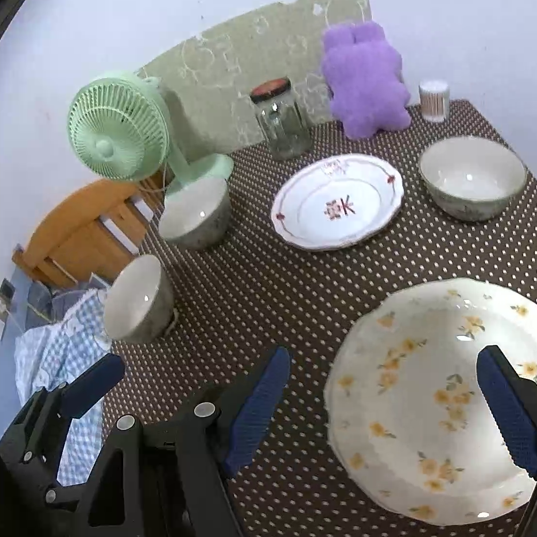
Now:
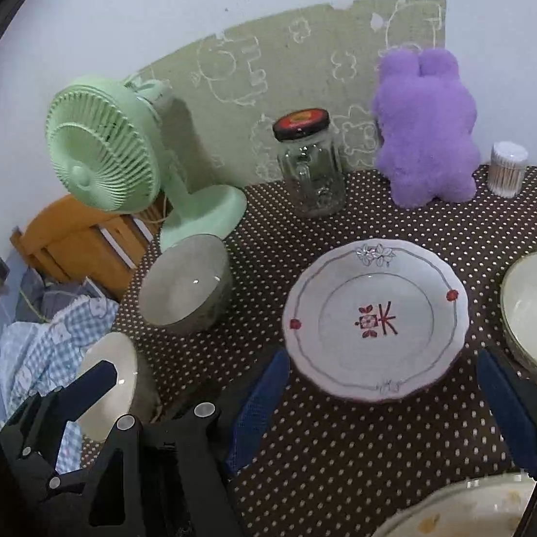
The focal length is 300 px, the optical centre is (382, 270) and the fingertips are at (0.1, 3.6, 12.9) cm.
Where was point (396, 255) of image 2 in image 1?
[349, 165]
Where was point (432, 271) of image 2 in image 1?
[376, 169]
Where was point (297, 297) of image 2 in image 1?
[280, 201]
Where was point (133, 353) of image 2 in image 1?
[157, 268]
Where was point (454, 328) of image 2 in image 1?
[393, 197]
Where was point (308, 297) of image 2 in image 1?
[289, 200]
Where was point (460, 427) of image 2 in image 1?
[407, 252]
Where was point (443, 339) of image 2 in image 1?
[387, 206]
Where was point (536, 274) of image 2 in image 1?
[451, 155]
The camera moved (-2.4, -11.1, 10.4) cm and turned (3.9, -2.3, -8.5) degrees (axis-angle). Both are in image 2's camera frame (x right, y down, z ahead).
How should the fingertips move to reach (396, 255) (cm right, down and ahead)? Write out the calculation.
Same point in image 1: (349, 165)
Lens distortion: too large to triangulate
Estimated depth: about 31.6 cm
Right of the camera = (x - centre x) * depth / focal length = (396 - 382) * 31.6 / 300 = 1.5 cm
Down from the camera = (y - centre y) * depth / focal length = (255 - 270) * 31.6 / 300 = -1.6 cm
From the fingertips = (right, down, depth) - fingertips = (1.5, -1.6, 31.6) - (0.1, 3.6, 12.9) = (1.4, -5.2, 18.7) cm
If I closed now, would that point be between the fingertips? no
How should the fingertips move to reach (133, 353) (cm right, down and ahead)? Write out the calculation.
Same point in image 1: (157, 268)
Lens distortion: too large to triangulate
Estimated depth: about 20.5 cm
Right of the camera: about -24.0 cm
Down from the camera: about 8.1 cm
From the fingertips = (right, down, depth) - fingertips = (-24.0, 8.1, 20.5) - (0.1, 3.6, 12.9) = (-24.1, 4.5, 7.6) cm
If I closed now, would that point be between the fingertips? no
